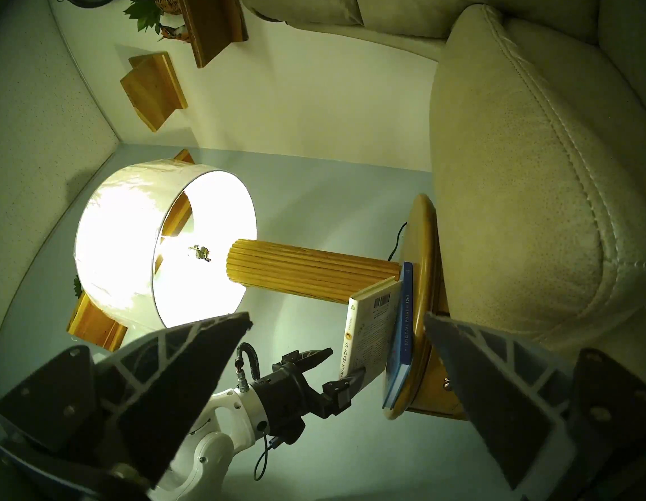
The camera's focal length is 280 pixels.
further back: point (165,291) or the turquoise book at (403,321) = point (165,291)
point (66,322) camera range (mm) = 1028
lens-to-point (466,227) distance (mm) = 198
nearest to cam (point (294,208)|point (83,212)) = point (83,212)
